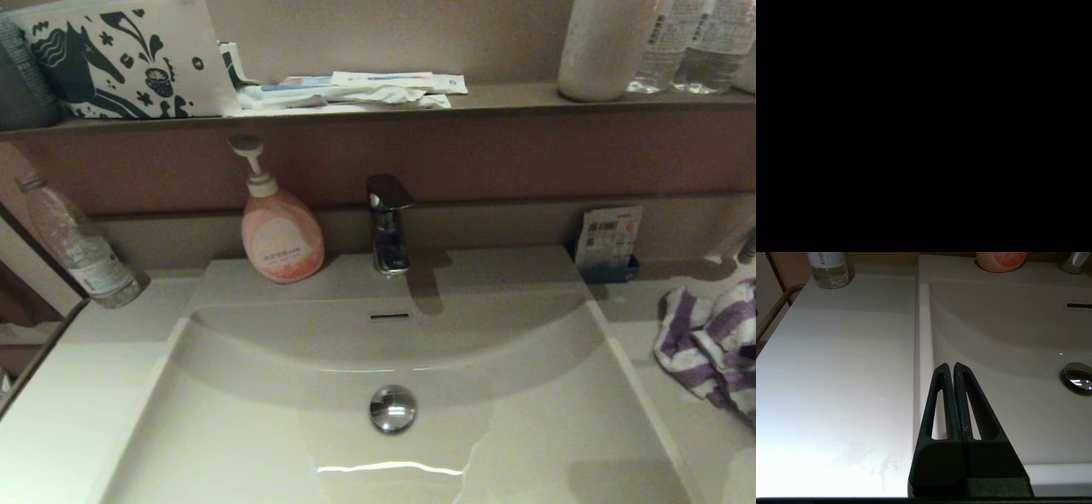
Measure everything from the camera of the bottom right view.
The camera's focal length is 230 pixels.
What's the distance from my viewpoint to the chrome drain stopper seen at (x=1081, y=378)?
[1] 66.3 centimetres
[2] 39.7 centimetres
2
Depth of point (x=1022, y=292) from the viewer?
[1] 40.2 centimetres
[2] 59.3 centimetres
1
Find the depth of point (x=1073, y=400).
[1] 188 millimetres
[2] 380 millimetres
2
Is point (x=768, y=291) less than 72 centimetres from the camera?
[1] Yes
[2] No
1
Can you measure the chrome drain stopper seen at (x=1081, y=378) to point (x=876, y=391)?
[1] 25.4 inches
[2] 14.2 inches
2
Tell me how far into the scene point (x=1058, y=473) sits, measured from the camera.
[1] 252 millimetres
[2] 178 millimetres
2
